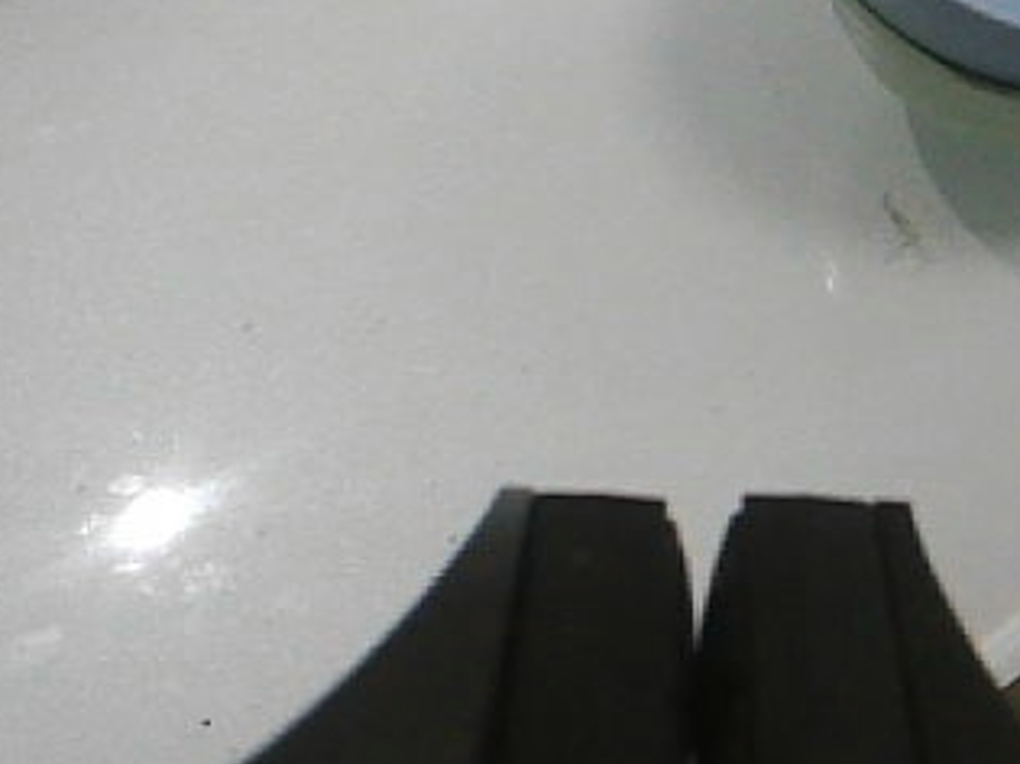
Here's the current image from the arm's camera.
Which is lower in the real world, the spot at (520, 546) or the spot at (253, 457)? The spot at (253, 457) is lower.
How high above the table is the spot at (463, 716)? Its height is 9.6 inches.
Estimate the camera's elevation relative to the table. The camera is at 12.9 inches.
